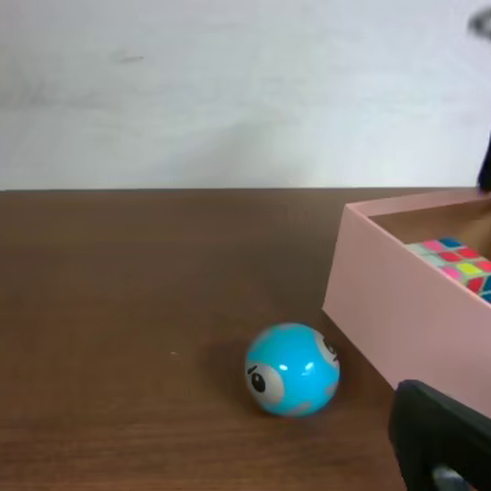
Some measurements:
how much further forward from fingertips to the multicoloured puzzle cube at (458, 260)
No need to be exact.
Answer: around 10 in
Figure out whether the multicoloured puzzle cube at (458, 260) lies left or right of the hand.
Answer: right
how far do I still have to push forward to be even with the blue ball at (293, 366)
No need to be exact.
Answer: around 5 in
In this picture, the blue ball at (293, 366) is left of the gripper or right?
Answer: right
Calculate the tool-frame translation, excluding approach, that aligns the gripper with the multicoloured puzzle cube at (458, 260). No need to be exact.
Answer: 9 in right, 4 in down
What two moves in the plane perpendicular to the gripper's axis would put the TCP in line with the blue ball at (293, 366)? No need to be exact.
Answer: 3 in right, 4 in down
